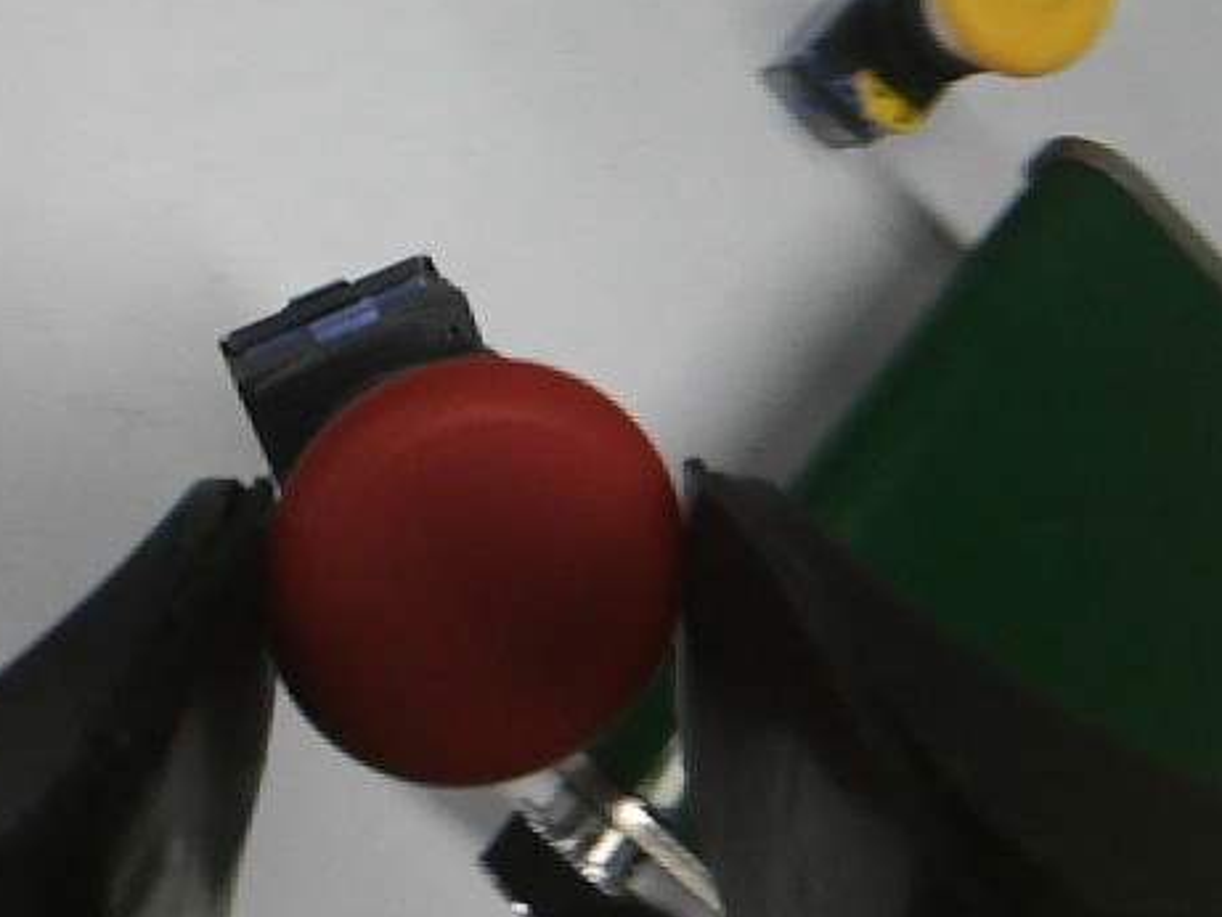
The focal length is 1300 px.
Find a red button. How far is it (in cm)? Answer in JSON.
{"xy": [478, 531], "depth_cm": 11.1}
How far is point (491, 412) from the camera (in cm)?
11.2
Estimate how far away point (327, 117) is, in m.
0.295
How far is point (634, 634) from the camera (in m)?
0.114
